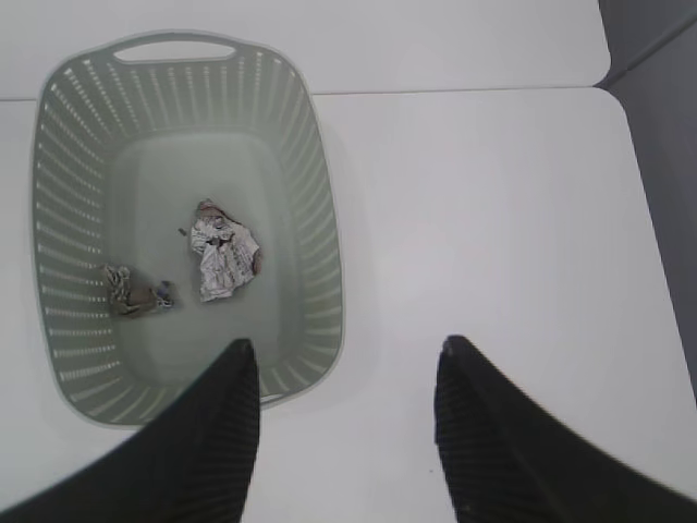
Operator: Which way should the end effector shift to line up with the basket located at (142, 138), left or right?
Robot: left
Operator: Along the line the hand is pointing, how far ahead of the fingertips does the basket lie? A rough figure will do.
Robot: 28 cm
